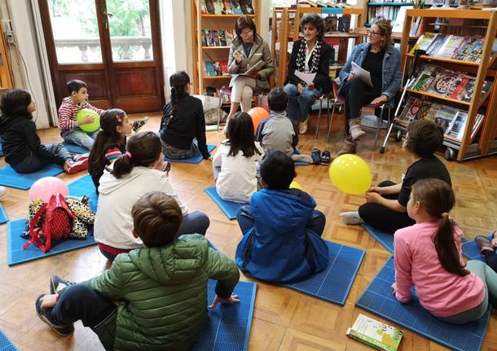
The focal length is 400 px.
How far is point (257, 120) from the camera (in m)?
4.246
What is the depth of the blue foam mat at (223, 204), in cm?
311.1
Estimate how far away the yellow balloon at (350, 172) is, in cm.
275.8
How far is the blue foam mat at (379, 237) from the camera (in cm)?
270.7
